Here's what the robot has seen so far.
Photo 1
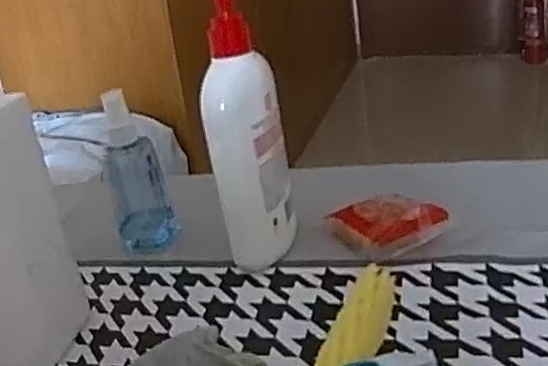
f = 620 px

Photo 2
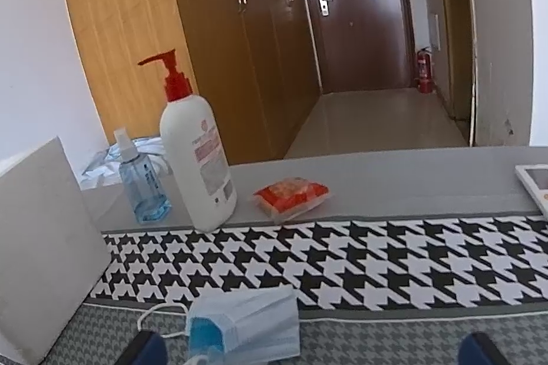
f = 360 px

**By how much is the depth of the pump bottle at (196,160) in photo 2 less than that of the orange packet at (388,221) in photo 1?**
8.2 cm

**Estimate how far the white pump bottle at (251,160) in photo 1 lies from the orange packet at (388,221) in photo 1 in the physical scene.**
10.4 cm

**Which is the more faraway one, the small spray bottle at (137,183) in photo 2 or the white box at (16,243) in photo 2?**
the small spray bottle

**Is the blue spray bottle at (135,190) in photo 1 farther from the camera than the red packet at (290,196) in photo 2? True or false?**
true

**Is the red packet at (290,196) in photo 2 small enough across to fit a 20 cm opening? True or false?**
true

